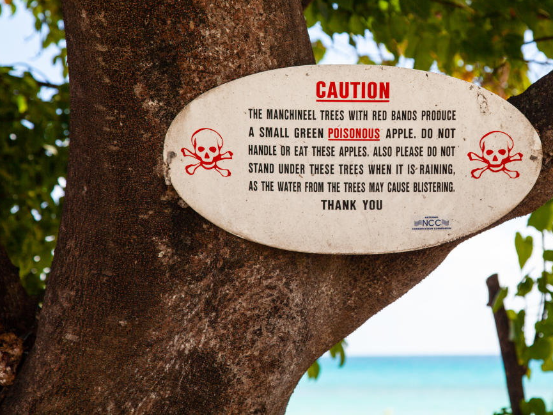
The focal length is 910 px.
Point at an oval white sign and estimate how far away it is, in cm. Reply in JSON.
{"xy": [351, 157], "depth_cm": 111.7}
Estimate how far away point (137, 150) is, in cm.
104.5
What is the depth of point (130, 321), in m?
1.034
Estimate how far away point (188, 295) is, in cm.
103.7
